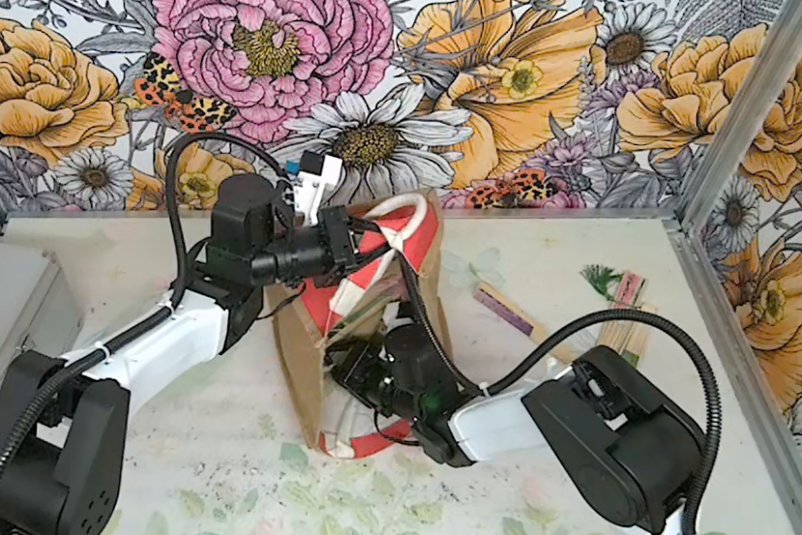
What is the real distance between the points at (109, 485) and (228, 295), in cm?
22.7
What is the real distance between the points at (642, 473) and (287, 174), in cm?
47.3
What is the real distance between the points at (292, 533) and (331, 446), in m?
0.120
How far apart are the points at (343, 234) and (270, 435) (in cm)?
33.5
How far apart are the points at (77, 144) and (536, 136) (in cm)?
72.8
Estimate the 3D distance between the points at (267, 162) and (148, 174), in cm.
42.2
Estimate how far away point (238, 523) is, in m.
0.902
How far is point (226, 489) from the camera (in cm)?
92.8
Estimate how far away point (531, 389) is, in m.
0.623
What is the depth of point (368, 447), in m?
0.953
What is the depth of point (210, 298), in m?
0.700
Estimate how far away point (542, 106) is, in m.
1.126
